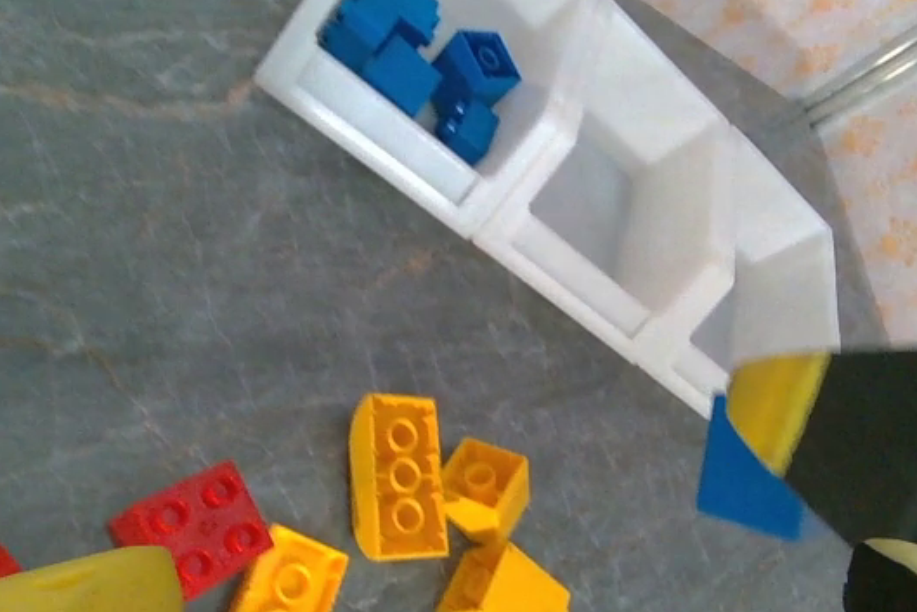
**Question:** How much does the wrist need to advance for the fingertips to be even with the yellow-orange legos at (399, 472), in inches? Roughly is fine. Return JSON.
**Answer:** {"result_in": 6}

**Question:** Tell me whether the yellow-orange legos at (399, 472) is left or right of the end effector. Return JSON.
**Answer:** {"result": "left"}

